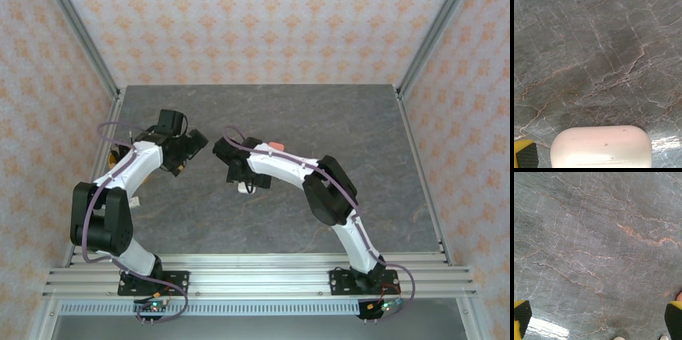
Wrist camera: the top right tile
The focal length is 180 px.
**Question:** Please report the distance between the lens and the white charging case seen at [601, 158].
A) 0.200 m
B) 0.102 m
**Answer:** B

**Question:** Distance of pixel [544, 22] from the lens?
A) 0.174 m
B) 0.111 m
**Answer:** B

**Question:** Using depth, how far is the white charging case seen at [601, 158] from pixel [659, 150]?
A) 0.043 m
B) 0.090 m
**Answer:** A

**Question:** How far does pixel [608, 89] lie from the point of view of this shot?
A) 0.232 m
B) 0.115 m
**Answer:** B

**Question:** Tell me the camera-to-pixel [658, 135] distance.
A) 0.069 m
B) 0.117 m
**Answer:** B

